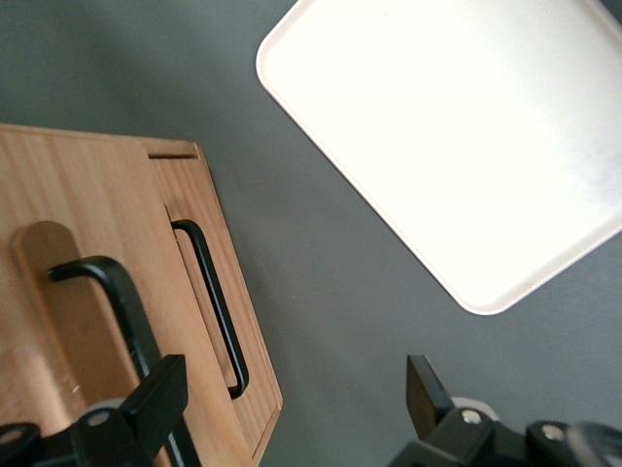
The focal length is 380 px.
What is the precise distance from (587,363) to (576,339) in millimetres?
32

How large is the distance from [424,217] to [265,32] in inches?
10.27

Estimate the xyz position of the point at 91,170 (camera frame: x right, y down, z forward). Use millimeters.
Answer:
(-150, -43, 249)

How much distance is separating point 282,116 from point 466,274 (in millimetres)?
269

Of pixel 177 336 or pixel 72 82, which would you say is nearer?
pixel 177 336

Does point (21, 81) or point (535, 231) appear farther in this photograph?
point (21, 81)

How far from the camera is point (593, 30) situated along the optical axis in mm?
342

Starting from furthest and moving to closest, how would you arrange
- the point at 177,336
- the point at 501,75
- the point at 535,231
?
the point at 535,231 > the point at 501,75 > the point at 177,336

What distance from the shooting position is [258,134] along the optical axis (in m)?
0.423

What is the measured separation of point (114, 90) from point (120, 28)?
69mm

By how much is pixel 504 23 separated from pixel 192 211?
35.4 centimetres

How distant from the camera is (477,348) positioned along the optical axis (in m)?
0.430

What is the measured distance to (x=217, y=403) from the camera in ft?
1.071

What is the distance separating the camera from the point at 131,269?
26.0 cm

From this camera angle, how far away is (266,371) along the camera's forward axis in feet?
1.519

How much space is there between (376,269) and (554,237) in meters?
0.188

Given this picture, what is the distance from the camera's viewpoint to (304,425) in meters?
0.495

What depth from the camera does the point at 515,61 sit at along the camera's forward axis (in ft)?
1.179

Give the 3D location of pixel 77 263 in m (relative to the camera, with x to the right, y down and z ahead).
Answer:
(-0.131, 0.016, 0.205)

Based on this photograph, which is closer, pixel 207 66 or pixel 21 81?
pixel 207 66

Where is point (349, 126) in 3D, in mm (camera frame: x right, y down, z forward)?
(36, -115, 401)

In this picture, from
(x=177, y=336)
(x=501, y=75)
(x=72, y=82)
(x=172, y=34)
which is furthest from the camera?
(x=72, y=82)

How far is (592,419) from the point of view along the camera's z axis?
424 millimetres
